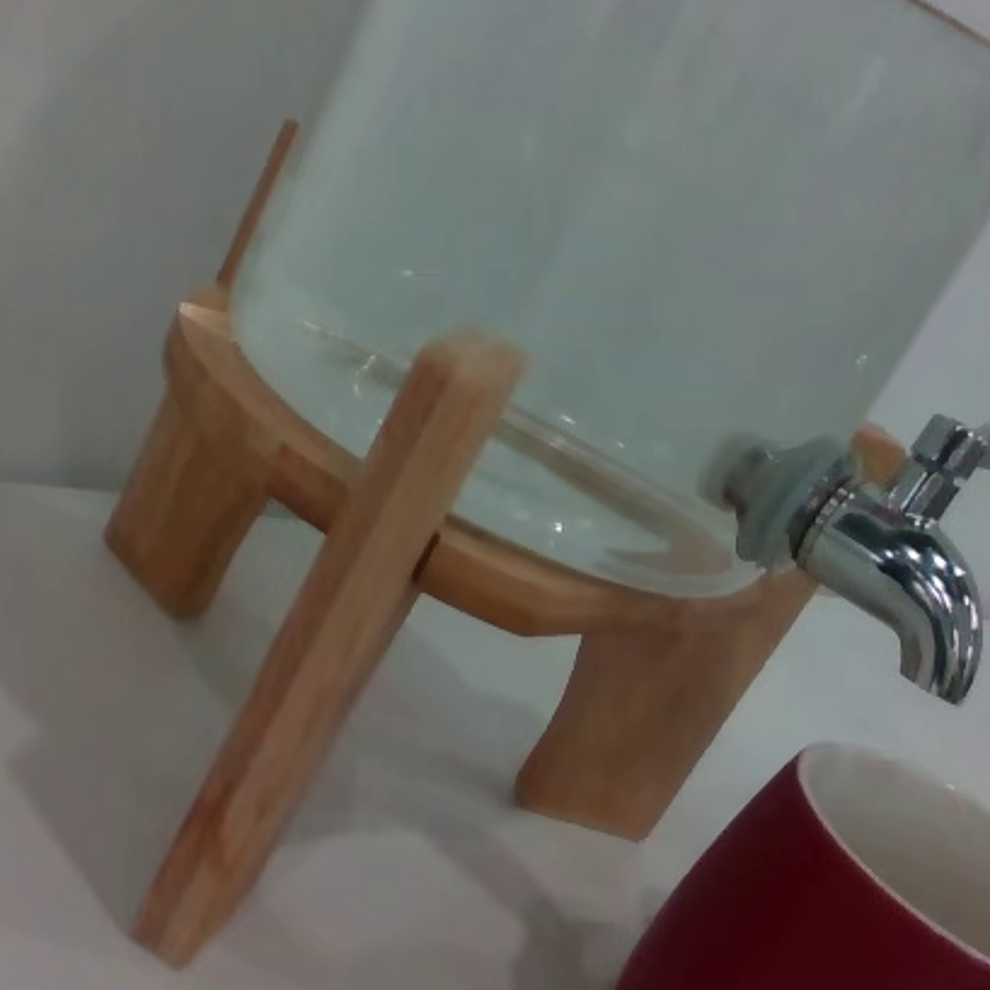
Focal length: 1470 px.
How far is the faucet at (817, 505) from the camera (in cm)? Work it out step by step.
Actual size ~ 5.2 cm
Edge pixels: (710, 469), (960, 554)
Apparent size = sqrt((960 - 710)**2 + (554 - 469)**2) = 264 px
Depth = focal length * actual size / apparent size = 1470 * 5.2 / 264 = 29.0 cm
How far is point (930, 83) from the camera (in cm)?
27.0
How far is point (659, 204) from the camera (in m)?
0.282
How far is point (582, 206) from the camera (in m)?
0.284
